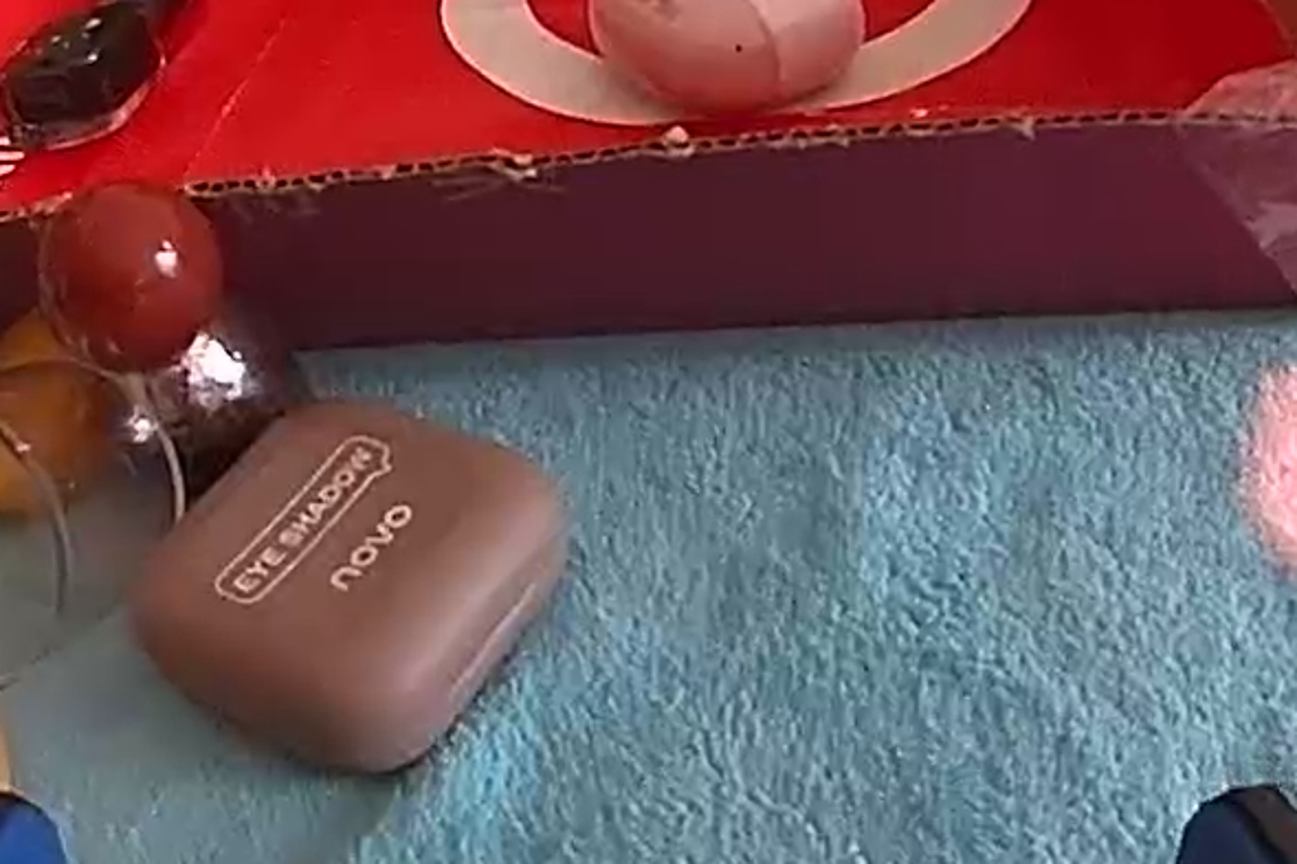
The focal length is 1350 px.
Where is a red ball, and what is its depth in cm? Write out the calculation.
Position in the image: (128, 262)
Edge pixels: (131, 183), (131, 370)
Size in the image = 370 - 183 = 187 px
Physical size ~ 2.5 cm
Depth = focal length * physical size / size in the image = 1350 * 2.5 / 187 = 18.0 cm
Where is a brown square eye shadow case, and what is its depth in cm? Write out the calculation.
Position in the image: (337, 599)
Edge pixels: (233, 722), (466, 436)
Size in the image = sqrt((466 - 233)**2 + (722 - 436)**2) = 369 px
Physical size ~ 4.7 cm
Depth = focal length * physical size / size in the image = 1350 * 4.7 / 369 = 17.2 cm
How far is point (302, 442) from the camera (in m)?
0.18
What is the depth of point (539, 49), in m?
0.28
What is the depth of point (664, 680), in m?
0.16
